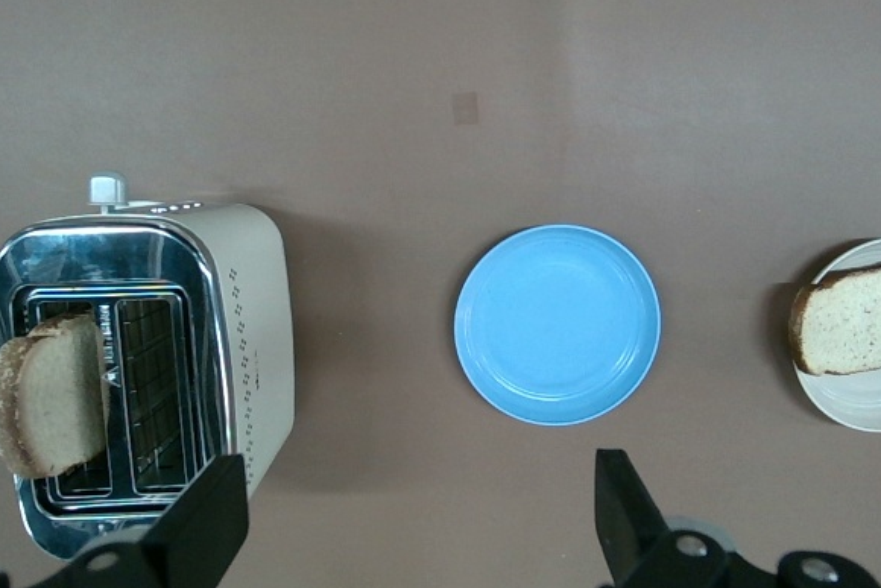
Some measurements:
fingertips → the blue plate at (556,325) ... 428 mm
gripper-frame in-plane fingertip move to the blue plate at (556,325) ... right: 103 mm, down: 58 mm
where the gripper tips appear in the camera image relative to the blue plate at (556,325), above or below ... below
